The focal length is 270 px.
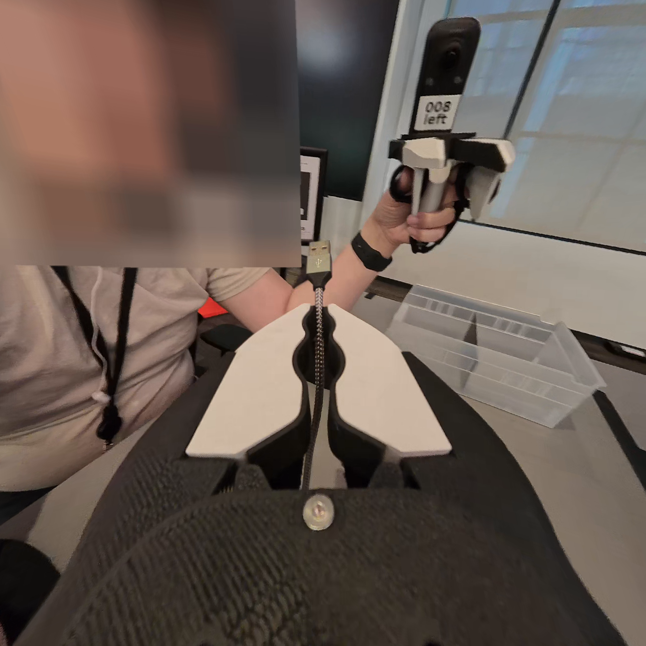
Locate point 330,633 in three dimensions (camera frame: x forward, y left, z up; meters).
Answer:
(0.038, -0.001, -0.043)

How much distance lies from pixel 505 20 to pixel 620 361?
2716 mm

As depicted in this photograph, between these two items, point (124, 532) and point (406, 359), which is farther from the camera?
point (406, 359)

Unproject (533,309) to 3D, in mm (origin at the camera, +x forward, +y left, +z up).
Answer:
(2508, -1950, 123)

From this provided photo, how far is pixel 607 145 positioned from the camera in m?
1.98

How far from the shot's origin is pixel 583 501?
0.32 metres

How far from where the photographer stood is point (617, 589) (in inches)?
9.78

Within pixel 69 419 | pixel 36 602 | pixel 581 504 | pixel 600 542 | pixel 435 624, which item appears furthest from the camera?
pixel 69 419

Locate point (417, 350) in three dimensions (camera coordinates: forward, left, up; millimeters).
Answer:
(457, -160, -46)

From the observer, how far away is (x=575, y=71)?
1.92 metres

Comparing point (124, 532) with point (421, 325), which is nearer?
point (124, 532)

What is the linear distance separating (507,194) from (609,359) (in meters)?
1.57

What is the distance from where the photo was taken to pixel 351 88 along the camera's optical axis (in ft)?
3.97

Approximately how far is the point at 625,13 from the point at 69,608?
10.805 ft

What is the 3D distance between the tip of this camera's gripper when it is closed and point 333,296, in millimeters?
262

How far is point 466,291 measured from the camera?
2.71m

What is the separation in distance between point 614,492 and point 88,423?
67.4 centimetres

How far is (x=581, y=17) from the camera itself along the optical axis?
5.960 feet

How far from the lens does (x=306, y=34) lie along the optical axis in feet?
3.88

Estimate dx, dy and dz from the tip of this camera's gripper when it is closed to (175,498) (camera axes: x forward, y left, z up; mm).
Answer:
(-89, 29, -43)

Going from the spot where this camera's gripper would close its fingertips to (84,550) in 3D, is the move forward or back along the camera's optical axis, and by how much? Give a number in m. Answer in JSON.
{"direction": "back", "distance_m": 0.097}

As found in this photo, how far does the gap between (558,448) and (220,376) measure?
49.6 cm

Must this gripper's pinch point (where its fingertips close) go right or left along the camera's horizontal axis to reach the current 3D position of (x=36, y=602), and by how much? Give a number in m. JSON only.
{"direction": "left", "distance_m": 0.197}

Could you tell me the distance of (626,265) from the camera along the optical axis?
83.34 inches

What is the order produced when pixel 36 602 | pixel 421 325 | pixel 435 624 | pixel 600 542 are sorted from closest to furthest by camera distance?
1. pixel 435 624
2. pixel 36 602
3. pixel 600 542
4. pixel 421 325

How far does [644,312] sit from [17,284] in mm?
3446

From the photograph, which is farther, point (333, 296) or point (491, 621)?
point (333, 296)
